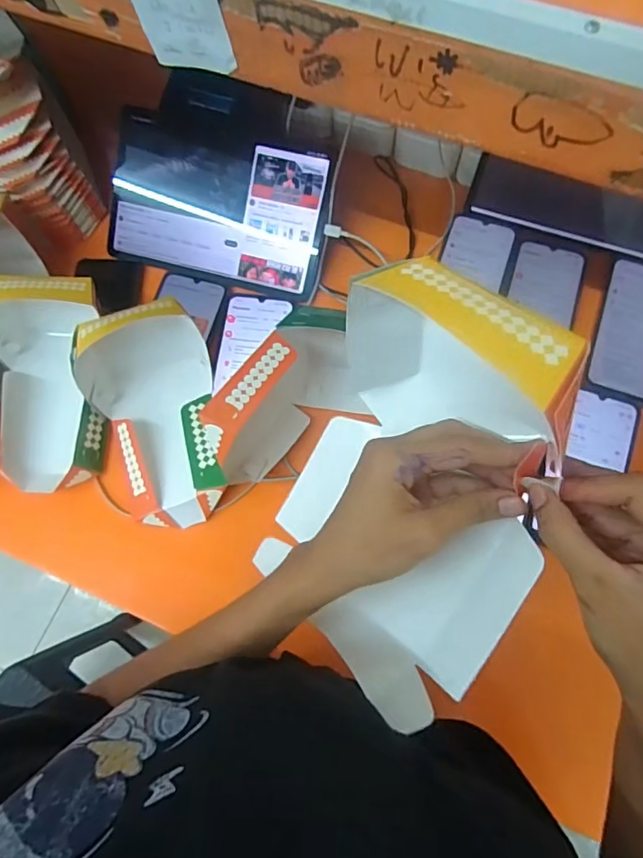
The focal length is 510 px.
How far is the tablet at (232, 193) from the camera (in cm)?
58.4
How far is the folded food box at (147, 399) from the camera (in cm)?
50.4
